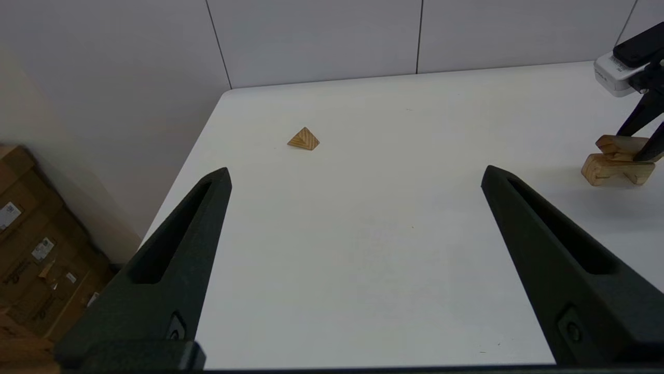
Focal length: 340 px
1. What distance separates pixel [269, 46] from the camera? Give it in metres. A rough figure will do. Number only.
0.68
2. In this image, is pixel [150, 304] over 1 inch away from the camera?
Yes
